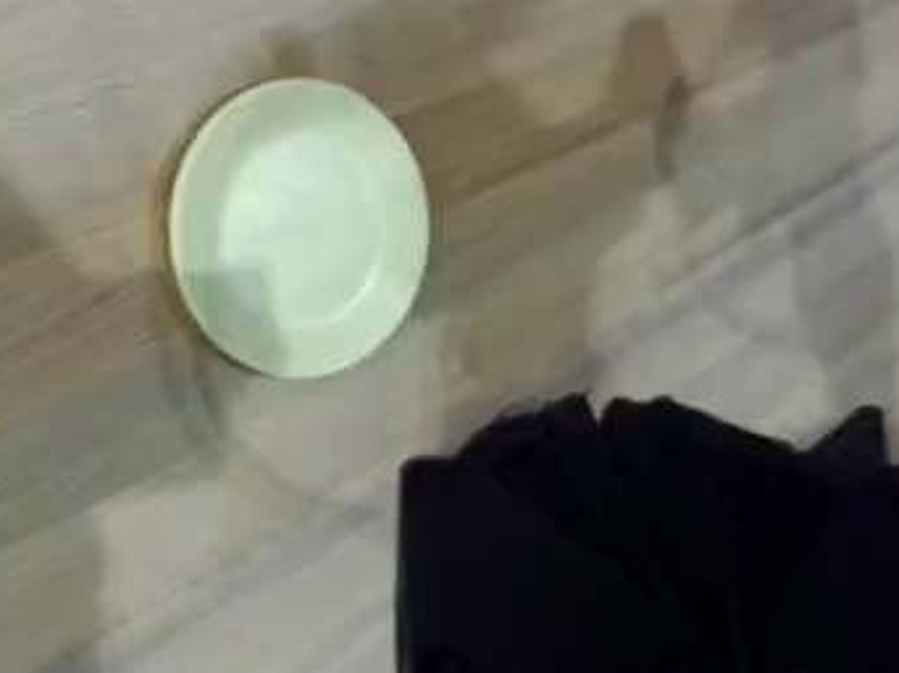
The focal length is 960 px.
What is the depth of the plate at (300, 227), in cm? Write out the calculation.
Actual span ≈ 11.6 cm
Edge pixels: (297, 77), (297, 379)
Span in pixels = 379 - 77 = 302 px
Depth = focal length × actual span / span in pixels = 960 × 11.6 / 302 = 36.9 cm
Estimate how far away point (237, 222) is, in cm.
35.8
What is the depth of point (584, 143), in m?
0.462
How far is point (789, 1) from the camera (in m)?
0.540
